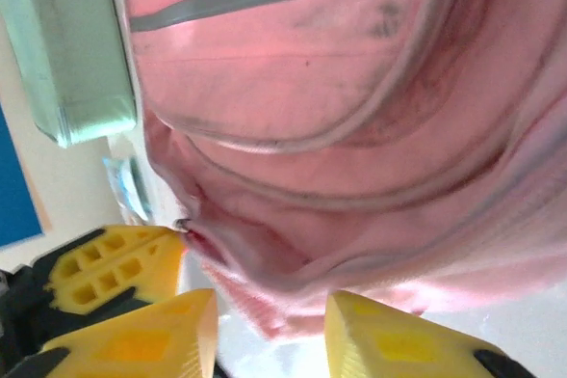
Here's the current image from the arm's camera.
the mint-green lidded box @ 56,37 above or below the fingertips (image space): Above
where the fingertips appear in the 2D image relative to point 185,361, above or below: Above
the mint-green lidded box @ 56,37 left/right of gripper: Left
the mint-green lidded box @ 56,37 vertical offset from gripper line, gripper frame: Up by 2 cm
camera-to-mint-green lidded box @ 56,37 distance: 40 cm
